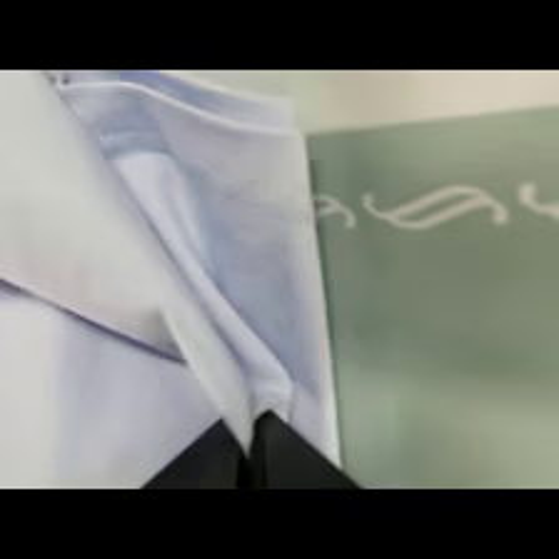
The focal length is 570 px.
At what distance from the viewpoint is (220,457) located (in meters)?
0.148

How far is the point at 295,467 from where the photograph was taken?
0.141 m

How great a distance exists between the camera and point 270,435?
164mm

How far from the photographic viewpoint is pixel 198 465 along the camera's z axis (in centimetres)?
14.2

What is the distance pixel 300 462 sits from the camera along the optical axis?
0.144 meters

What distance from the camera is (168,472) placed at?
138 mm
